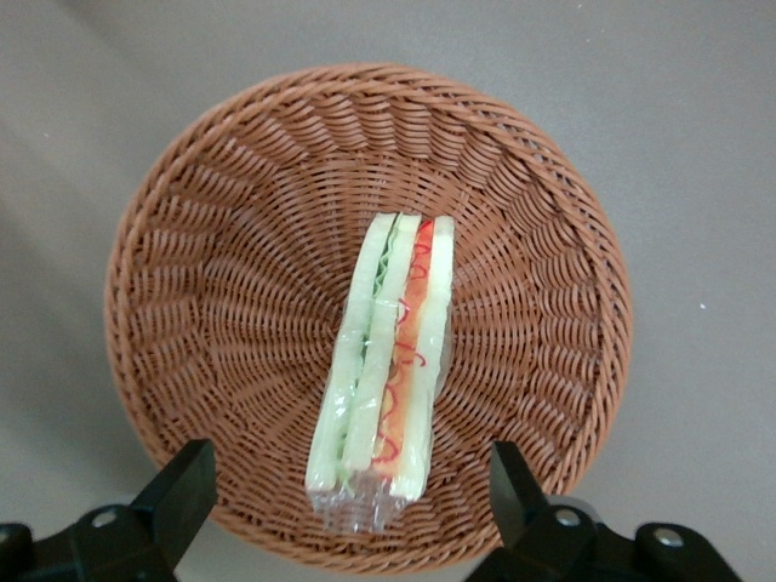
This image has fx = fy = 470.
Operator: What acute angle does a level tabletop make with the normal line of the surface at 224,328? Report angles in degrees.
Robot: around 86°
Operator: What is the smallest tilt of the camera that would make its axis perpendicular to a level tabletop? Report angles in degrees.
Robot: around 12°
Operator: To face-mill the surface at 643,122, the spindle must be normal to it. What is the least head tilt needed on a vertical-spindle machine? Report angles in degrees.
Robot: around 0°
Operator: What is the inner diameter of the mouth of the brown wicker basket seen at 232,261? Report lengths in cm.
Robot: around 27.3 cm
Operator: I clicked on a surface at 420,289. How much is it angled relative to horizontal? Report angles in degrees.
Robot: around 41°
